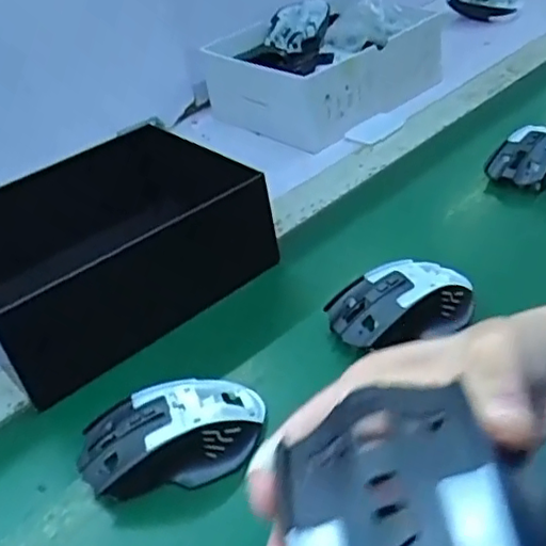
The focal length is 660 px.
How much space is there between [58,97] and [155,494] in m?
0.59

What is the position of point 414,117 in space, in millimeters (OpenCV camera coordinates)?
(165, -181, 758)

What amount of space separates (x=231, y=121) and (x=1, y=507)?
54.4 centimetres

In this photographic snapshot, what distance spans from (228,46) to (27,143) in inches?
10.97

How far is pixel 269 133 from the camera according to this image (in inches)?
31.09

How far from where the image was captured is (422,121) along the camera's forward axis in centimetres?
75.9

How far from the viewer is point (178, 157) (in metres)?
0.59

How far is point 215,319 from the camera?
558mm

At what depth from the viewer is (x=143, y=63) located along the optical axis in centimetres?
84.8

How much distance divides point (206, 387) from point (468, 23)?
30.51 inches

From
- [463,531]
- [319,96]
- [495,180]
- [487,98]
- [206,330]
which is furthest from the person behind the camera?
[487,98]

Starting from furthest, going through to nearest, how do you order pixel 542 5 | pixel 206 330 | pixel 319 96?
pixel 542 5 → pixel 319 96 → pixel 206 330

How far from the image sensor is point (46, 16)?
0.81m

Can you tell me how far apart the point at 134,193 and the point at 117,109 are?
1.059 ft

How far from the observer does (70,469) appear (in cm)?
43.1

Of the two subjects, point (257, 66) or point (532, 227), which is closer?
point (532, 227)

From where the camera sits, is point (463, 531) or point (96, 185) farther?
point (96, 185)

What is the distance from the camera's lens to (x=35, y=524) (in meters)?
0.41

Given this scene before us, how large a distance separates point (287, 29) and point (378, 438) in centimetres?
77.8

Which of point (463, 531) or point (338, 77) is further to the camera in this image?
point (338, 77)

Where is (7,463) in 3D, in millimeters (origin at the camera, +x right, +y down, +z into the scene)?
(-175, 126, 452)

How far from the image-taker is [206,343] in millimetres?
545

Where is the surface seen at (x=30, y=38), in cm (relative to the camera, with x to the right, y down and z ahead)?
(-28.9, -28.1, 81.6)
